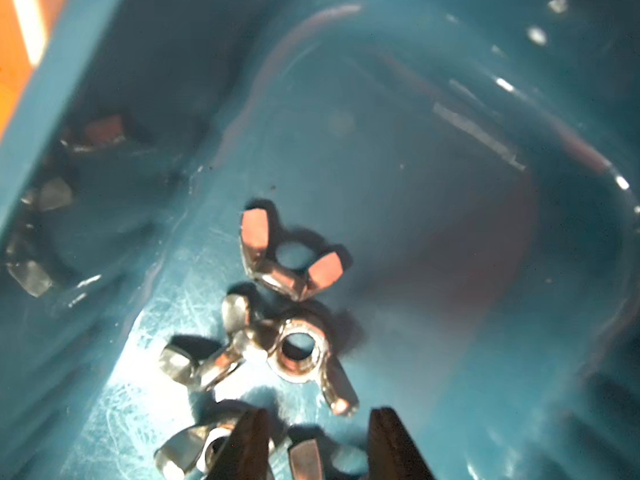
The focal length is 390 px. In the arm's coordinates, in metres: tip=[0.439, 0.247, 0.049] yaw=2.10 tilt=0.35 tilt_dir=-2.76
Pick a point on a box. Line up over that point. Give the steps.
Box: pixel (65, 160)
Spot straight below the gripper: (310, 371)
Error right in the image ~ -0.042 m
Error up in the image ~ 0.061 m
Image right, in the arm's axes = (cos(yaw), sin(yaw)) = (cos(2.10), sin(2.10)) = (-0.505, 0.863)
Image up, in the arm's axes = (-sin(yaw), cos(yaw)) = (-0.863, -0.505)
Move = error right * image right + error up * image up = -0.042 * (-0.505, 0.863) + 0.061 * (-0.863, -0.505) = (-0.031, -0.067) m
New position = tip + move = (0.439, 0.247) + (-0.031, -0.067) = (0.408, 0.180) m
Distance to move = sqrt((-0.031)**2 + (-0.067)**2) = 0.074 m
Lined up to begin with (within 0.02 m)? 0.074 >= 0.02, so no
